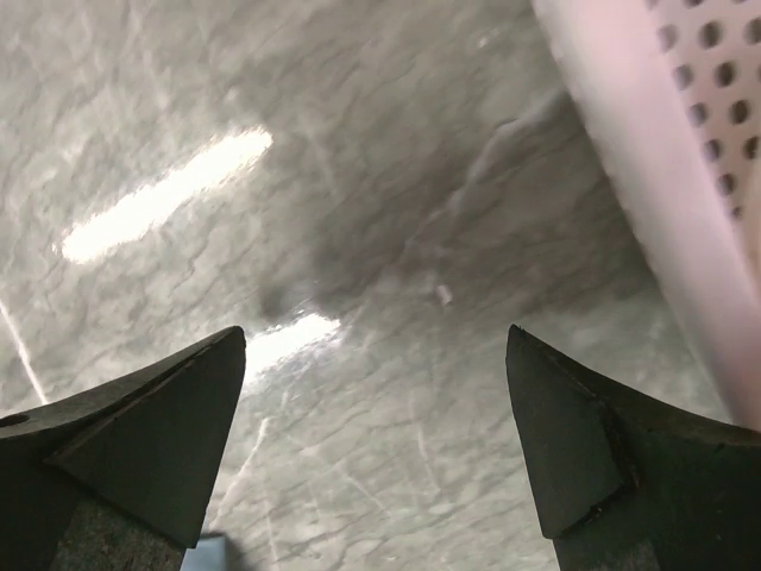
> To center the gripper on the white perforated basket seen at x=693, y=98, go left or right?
That's right.
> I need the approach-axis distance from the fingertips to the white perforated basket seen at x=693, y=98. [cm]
4.0 cm or so.
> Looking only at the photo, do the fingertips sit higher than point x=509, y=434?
Yes.
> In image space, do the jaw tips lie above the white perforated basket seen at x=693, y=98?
No.
